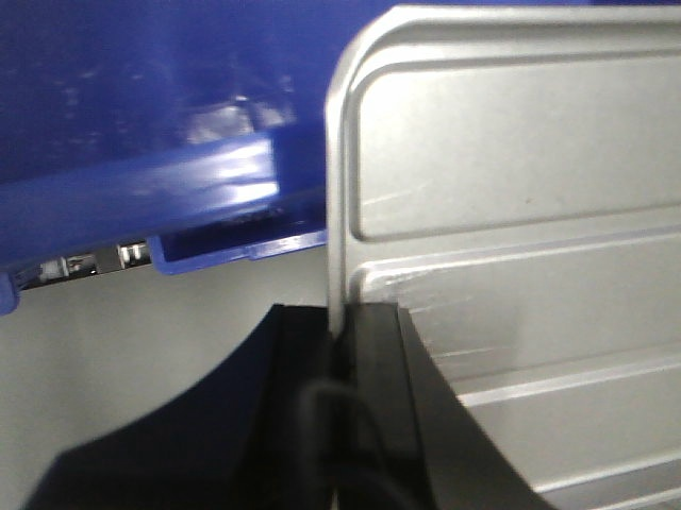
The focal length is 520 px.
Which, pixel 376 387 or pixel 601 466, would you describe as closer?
pixel 376 387

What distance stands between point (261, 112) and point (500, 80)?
0.173m

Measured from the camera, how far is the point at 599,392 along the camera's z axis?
0.156 meters

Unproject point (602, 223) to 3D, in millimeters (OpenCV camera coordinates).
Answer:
(73, -2, 140)

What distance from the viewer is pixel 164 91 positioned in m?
0.269

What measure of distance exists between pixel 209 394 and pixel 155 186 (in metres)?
0.055

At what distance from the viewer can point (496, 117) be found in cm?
12.4

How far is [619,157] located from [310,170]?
0.080 m

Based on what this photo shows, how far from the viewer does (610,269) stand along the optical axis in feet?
0.472

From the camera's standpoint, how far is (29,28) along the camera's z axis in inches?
10.08

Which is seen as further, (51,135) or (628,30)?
(51,135)

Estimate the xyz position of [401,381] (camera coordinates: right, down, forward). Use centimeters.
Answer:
(1.2, 2.4, 8.4)

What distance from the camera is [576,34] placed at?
0.119m

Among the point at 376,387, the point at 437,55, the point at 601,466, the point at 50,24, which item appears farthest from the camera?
the point at 50,24

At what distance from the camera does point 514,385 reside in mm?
148

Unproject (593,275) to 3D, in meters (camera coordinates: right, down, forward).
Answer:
(0.072, 0.012, 0.143)

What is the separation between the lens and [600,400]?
157mm

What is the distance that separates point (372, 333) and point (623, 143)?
8.5 cm

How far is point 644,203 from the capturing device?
14.2cm

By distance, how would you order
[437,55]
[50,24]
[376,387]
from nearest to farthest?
[376,387], [437,55], [50,24]

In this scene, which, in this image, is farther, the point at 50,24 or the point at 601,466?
the point at 50,24

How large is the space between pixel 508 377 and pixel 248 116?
18.7 cm

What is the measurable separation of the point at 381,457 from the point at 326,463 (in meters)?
0.011
